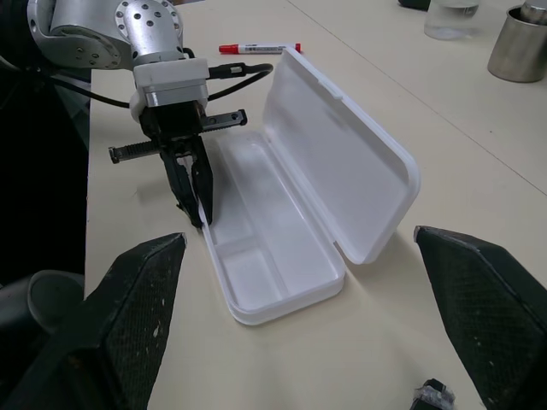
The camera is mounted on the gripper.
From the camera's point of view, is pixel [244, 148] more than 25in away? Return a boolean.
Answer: false
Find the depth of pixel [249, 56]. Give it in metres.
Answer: Depth: 0.519m.
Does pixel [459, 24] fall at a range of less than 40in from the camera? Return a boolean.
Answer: true
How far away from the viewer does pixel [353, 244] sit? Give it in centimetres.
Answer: I'd estimate 25.0cm.
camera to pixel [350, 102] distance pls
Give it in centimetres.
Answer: About 22.3cm.
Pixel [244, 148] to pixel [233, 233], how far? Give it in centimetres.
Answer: That's roughly 11.3cm.
